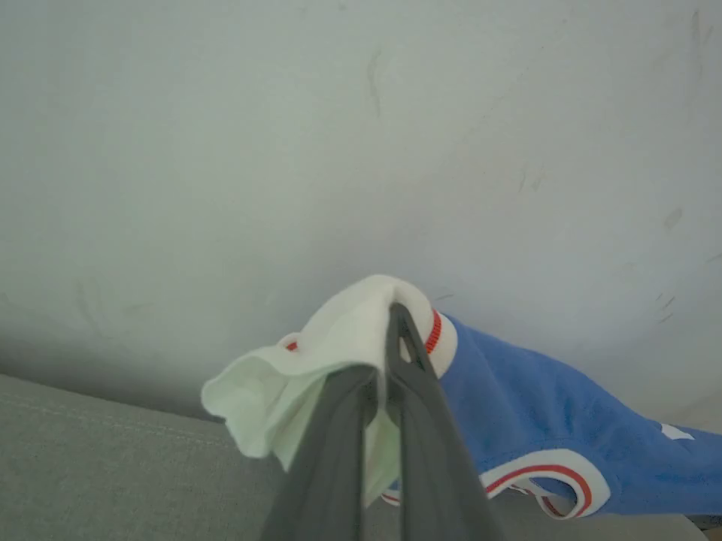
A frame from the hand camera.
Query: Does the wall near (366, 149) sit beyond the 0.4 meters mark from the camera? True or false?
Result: false
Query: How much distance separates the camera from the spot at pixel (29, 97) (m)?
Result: Estimated at 0.189 meters.
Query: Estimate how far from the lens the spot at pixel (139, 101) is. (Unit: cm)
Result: Its depth is about 18.6 centimeters.
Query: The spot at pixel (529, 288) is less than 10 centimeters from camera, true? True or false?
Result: false
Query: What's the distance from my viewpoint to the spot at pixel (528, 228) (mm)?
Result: The depth is 212 millimeters.
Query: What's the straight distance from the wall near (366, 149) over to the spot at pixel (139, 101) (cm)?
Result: I get 11.3 centimeters.
